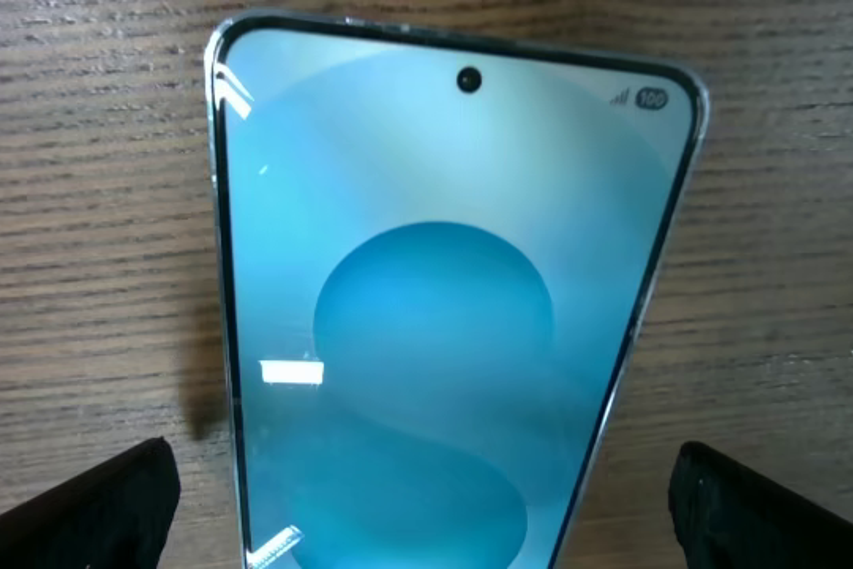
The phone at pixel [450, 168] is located 5.5 cm from the end effector's fingertips.
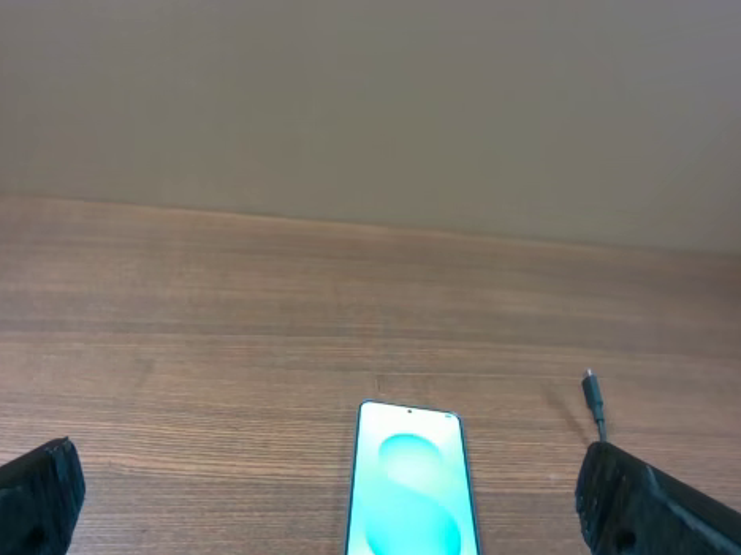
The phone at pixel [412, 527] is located 20.3 cm from the end effector's fingertips.
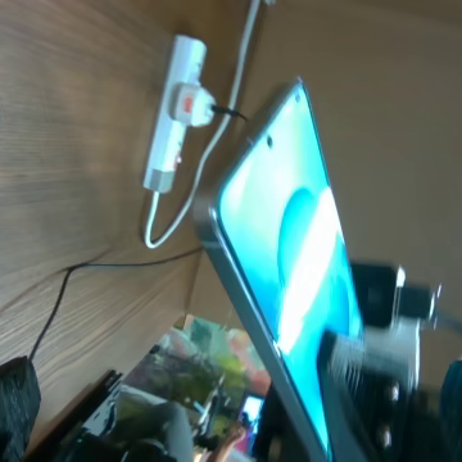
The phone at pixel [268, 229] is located 4.2 cm from the end effector's fingertips.
